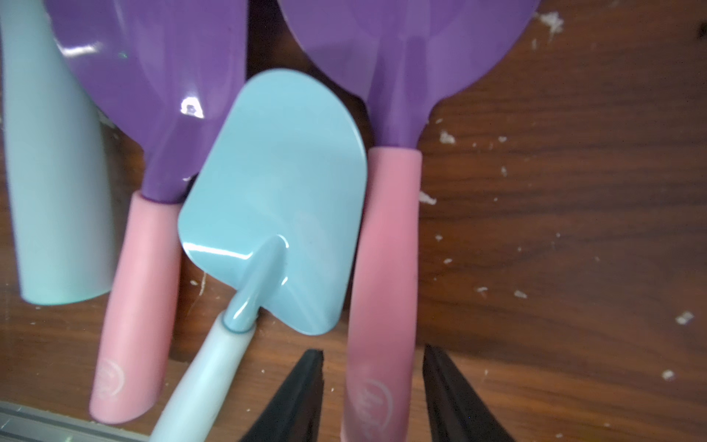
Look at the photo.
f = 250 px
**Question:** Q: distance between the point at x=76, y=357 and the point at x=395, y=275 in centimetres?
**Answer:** 21.1

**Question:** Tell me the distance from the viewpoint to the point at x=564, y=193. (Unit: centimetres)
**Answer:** 8.6

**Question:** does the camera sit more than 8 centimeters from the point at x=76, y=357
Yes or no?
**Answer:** Yes

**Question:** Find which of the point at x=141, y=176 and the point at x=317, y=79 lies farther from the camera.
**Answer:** point at x=141, y=176

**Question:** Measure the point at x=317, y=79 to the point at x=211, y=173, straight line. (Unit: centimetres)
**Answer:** 4.9

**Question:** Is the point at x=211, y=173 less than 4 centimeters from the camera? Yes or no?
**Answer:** No

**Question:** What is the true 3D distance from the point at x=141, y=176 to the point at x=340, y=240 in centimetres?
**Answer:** 10.0

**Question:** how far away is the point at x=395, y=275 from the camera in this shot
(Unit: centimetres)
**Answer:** 8.1

